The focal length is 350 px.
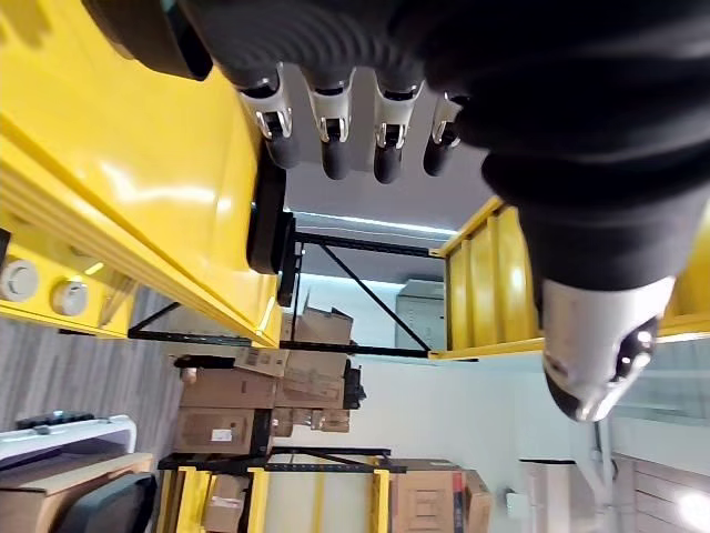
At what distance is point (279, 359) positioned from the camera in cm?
176.8

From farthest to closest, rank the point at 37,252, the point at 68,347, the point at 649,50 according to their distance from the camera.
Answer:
the point at 68,347 > the point at 37,252 > the point at 649,50

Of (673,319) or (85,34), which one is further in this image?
(673,319)

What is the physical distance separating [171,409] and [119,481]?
1450mm

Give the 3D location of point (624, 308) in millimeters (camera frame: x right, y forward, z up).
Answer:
(50, 67, -4)

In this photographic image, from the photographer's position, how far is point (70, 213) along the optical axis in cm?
17.2

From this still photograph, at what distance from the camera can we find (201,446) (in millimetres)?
1906

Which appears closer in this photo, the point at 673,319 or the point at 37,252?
the point at 673,319

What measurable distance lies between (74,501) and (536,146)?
64.5 centimetres

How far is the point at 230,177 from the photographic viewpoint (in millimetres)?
432

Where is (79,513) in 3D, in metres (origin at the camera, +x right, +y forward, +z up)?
(-0.355, 0.428, -0.285)

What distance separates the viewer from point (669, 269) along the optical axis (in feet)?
0.208

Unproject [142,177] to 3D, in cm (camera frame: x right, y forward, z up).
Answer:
(-14.6, 23.0, 7.2)

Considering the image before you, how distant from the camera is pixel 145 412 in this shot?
1570 mm

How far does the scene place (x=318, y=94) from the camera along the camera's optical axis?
4.70 inches

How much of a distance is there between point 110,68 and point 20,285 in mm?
723

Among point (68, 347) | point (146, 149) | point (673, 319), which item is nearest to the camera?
point (146, 149)

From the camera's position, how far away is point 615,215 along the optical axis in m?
0.053

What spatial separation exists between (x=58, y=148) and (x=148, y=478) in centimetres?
66.4

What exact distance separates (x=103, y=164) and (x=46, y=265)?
2.583 ft

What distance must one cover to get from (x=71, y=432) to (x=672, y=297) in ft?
2.977

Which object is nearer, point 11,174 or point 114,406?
point 11,174

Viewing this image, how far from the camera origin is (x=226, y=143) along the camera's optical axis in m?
0.408
